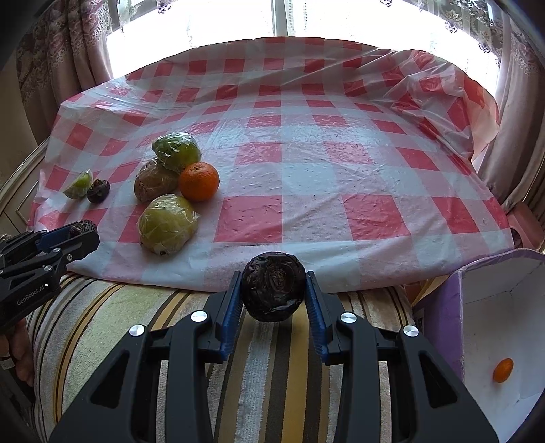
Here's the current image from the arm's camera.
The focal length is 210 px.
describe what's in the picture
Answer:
A black gripper holds a dark, shiny, faceted round object in front of a table with a red-and-white checked cloth and some fruit on it, with a striped seat in front and a tub at the right.
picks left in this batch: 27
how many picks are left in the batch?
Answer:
27 picks
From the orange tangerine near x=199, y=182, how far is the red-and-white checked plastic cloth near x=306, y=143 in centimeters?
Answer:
15.5
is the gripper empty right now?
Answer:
No, it's holding a dark round object.
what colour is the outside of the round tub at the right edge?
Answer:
Purple
